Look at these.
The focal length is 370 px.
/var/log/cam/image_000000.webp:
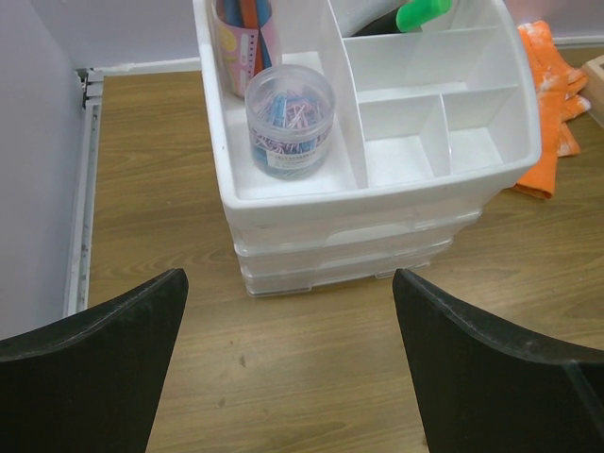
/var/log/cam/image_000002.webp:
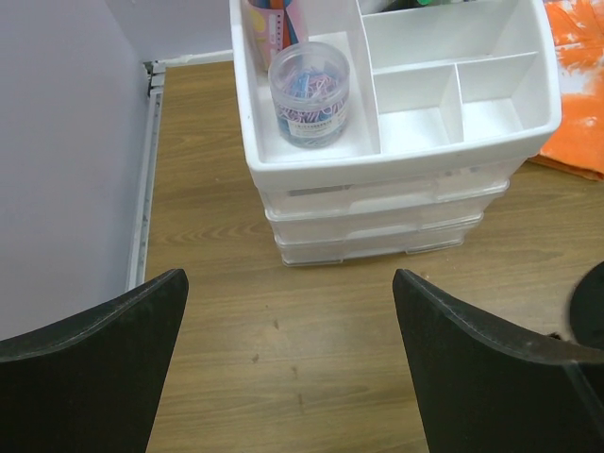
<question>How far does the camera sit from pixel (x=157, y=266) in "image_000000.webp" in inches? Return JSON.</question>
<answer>{"result_in": 17.8}</answer>
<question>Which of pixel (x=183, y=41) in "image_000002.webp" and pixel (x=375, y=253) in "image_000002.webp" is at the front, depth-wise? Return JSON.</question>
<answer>{"result": "pixel (x=375, y=253) in \"image_000002.webp\""}</answer>
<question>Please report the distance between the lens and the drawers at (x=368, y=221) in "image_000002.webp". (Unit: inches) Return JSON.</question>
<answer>{"result_in": 14.8}</answer>
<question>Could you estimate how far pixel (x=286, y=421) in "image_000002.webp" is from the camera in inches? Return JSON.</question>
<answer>{"result_in": 16.2}</answer>
